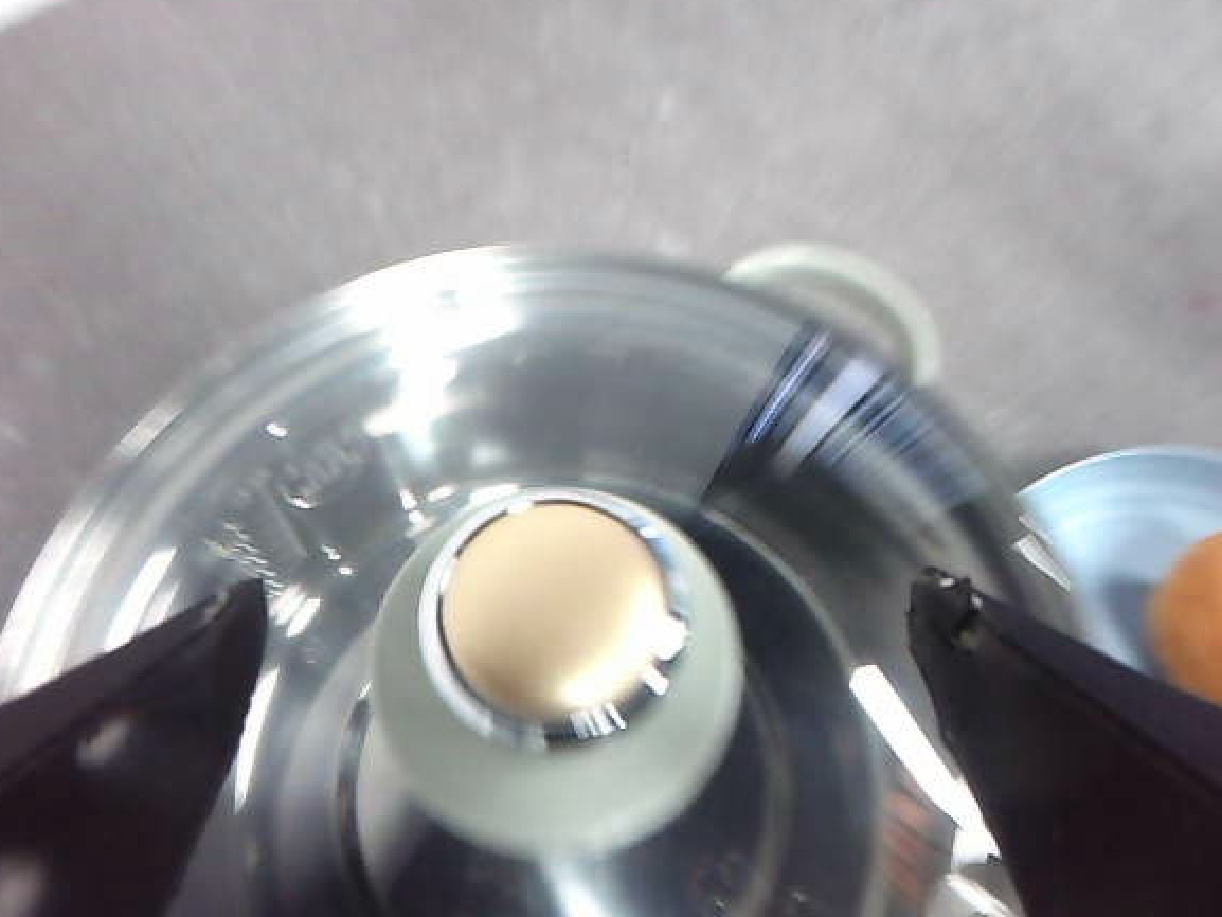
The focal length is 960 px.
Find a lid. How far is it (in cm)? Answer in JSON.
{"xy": [454, 386], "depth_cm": 28.4}
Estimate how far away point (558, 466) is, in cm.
30.9
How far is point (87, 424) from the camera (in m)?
0.402
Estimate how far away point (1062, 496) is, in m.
0.380
